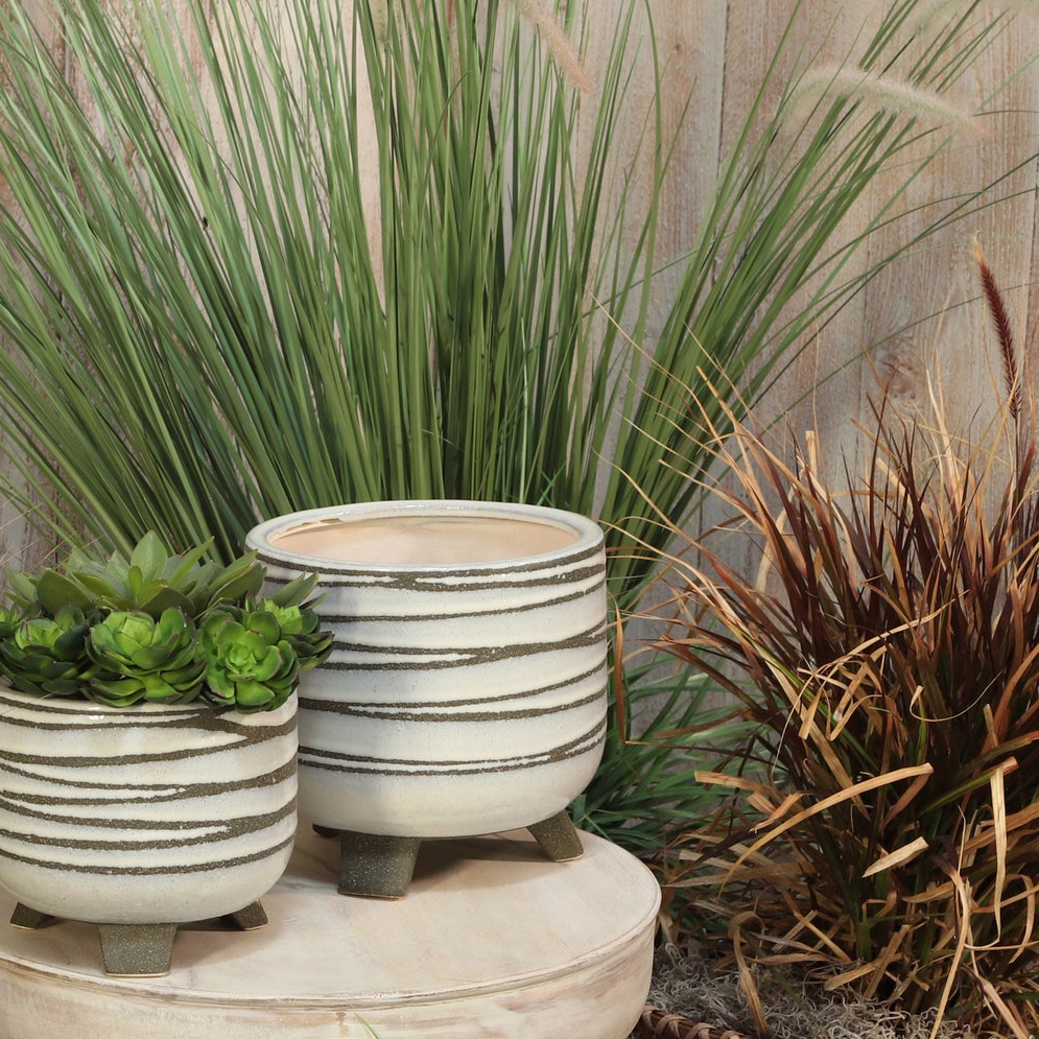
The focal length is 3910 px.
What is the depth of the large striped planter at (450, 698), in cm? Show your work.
Opposite edges: (398, 500), (398, 895)
Actual size ≈ 21.1 cm
Apparent size = 895 − 500 = 395 px
Depth = focal length × actual size / apparent size = 3910 × 21.1 / 395 = 208.9 cm
